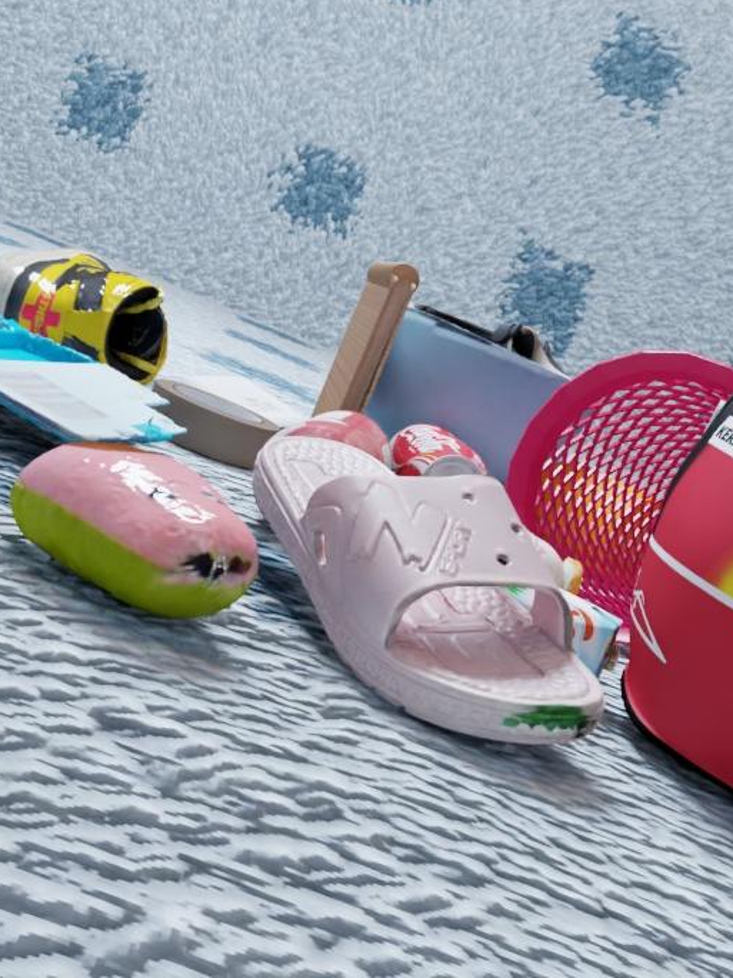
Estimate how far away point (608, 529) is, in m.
1.05
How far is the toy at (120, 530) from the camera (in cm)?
50.1
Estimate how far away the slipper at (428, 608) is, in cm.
56.9
